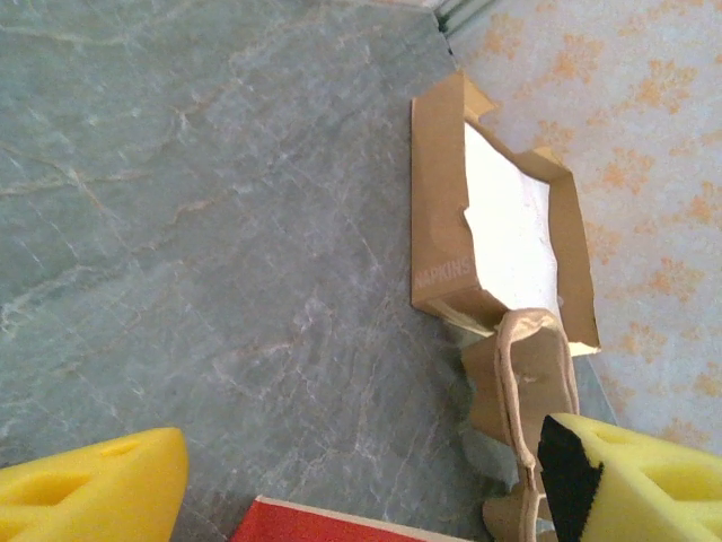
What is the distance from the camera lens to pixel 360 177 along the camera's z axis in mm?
327

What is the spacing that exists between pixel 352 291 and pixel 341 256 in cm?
2.4

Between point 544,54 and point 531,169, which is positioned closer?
point 531,169

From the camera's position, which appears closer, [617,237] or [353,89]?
[353,89]

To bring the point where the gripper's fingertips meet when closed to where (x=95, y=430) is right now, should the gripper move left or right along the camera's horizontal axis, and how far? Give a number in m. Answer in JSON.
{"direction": "left", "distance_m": 0.104}

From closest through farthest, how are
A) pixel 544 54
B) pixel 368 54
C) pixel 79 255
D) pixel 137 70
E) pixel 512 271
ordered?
1. pixel 79 255
2. pixel 137 70
3. pixel 368 54
4. pixel 512 271
5. pixel 544 54

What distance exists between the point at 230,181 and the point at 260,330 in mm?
85

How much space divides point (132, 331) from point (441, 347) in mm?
220

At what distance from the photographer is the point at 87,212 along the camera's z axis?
0.193 metres

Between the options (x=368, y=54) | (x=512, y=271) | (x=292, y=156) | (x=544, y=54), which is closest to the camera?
(x=292, y=156)

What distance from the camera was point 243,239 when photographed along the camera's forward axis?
24.4 cm

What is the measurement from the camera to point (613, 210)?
1.773 feet

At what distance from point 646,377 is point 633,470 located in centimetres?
63.4

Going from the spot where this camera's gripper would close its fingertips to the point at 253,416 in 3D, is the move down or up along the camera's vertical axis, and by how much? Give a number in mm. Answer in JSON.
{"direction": "down", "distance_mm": 37}

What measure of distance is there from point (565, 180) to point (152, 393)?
1.527 ft

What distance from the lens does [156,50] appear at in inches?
9.42

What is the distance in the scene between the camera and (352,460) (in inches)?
9.95

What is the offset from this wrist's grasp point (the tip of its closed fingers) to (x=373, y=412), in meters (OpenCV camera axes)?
(0.010, 0.052, 0.180)

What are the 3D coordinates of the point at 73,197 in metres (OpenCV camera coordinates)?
(-0.122, -0.033, 0.191)

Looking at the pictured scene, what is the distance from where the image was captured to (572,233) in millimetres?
471

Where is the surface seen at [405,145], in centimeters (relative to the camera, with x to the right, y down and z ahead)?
(4.3, -10.9, 38.1)

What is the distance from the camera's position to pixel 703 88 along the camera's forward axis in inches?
17.82

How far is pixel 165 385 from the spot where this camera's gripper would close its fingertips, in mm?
134

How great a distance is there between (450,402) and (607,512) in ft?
0.875

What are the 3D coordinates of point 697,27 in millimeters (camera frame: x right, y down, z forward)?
(341, -243, 439)

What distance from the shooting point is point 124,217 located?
0.668 feet

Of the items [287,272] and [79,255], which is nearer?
[79,255]
